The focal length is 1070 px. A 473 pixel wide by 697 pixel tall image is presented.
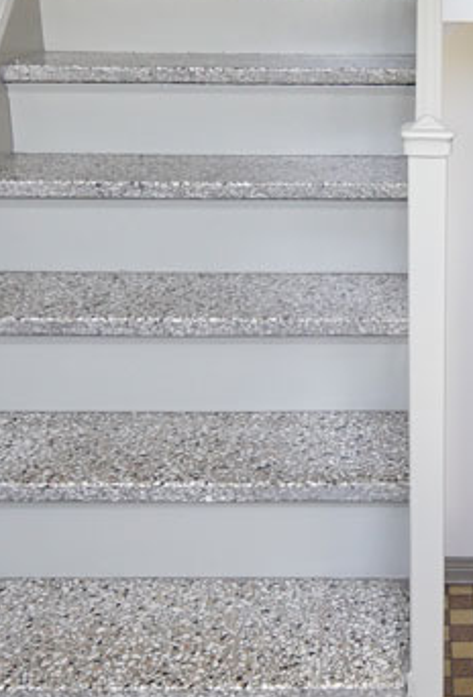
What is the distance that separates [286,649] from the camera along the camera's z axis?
166cm

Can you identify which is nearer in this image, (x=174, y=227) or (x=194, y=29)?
(x=174, y=227)

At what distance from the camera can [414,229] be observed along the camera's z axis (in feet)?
4.65

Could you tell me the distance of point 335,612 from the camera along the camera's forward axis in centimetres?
175

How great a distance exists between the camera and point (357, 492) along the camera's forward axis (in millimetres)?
1783

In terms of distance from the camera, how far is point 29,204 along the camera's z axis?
228 centimetres

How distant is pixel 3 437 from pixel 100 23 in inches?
49.4

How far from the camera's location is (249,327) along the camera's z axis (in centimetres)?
199

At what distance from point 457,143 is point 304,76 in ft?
4.76

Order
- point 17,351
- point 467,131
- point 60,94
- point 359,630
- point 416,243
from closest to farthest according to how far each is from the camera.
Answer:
1. point 416,243
2. point 359,630
3. point 17,351
4. point 60,94
5. point 467,131

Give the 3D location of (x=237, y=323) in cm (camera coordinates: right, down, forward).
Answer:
(0, -5, 199)

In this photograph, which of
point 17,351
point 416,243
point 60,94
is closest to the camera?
point 416,243

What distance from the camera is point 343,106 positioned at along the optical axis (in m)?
2.48

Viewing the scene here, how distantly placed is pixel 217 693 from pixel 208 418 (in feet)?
1.95

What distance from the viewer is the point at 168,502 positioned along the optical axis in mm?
1800

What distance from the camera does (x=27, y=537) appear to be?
184 cm

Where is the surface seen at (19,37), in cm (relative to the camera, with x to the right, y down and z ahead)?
(-54, -77, 260)

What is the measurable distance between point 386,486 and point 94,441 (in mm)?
533

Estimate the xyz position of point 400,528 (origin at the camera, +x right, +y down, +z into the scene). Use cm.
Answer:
(27, 30, 182)

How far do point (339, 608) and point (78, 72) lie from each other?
4.50 ft

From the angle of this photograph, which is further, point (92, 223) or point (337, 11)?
point (337, 11)

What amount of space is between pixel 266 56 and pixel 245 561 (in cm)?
139

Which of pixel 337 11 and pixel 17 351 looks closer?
pixel 17 351
